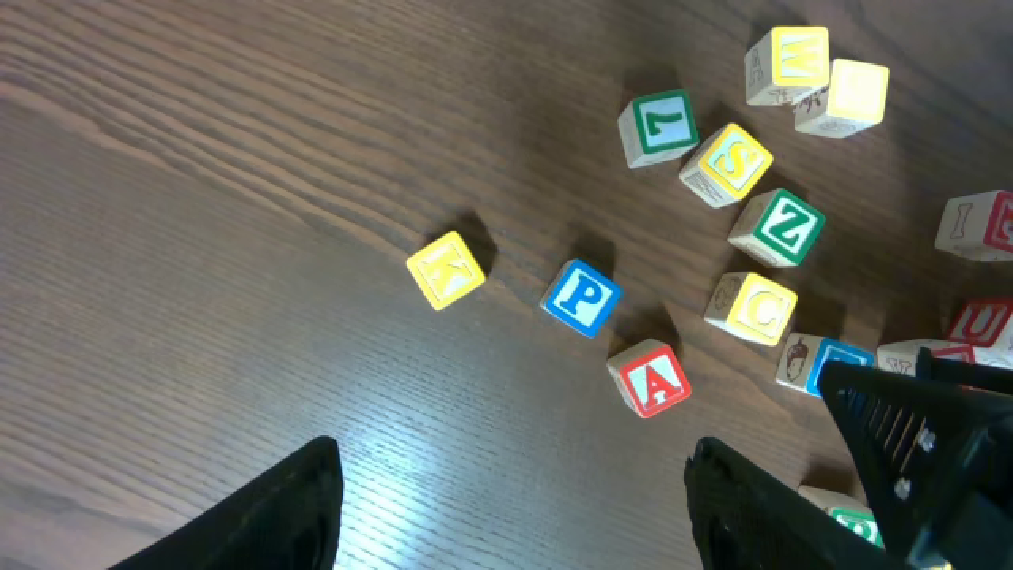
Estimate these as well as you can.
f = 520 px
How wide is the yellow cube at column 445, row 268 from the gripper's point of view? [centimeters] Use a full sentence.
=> The width across the yellow cube at column 445, row 268 works out to 2.9 cm.
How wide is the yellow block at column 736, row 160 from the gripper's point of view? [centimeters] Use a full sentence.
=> The width across the yellow block at column 736, row 160 works out to 2.9 cm.
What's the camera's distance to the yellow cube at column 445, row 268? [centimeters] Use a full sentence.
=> The camera sees the yellow cube at column 445, row 268 at a depth of 25.8 cm.
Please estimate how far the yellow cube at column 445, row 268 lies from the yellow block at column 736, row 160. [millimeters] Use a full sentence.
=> The actual distance between the yellow cube at column 445, row 268 and the yellow block at column 736, row 160 is close to 159 mm.
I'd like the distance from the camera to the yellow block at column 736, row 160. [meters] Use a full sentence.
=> Looking through the camera, the yellow block at column 736, row 160 is about 0.263 m away.
